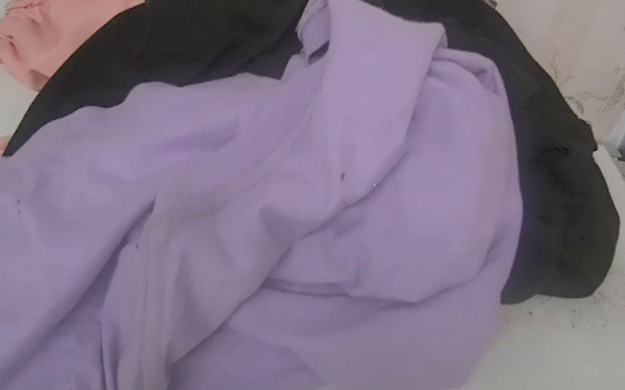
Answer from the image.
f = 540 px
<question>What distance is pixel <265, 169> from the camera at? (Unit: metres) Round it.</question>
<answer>0.27 metres, roughly.</answer>
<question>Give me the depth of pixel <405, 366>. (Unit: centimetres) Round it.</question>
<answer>27 centimetres, roughly.</answer>
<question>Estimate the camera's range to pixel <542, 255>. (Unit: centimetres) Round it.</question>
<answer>32 centimetres.</answer>
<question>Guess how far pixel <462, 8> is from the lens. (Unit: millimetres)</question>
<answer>I'd say 442 millimetres.</answer>
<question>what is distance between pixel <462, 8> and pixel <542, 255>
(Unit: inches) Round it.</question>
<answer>I'd say 9 inches.</answer>
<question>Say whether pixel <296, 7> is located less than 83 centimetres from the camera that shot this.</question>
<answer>yes</answer>
